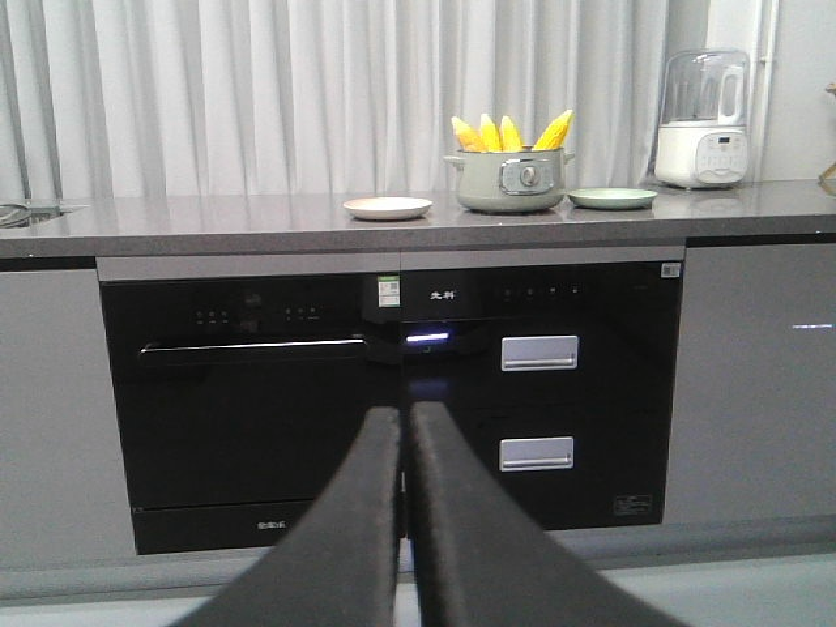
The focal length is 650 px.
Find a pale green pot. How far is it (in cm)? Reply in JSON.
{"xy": [510, 183], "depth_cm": 135.1}
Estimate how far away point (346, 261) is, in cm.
128.7
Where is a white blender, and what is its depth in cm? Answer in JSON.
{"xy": [703, 122], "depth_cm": 172.2}
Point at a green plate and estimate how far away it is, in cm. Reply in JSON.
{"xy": [611, 199], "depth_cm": 141.2}
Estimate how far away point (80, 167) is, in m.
1.84
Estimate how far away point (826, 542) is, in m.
1.55
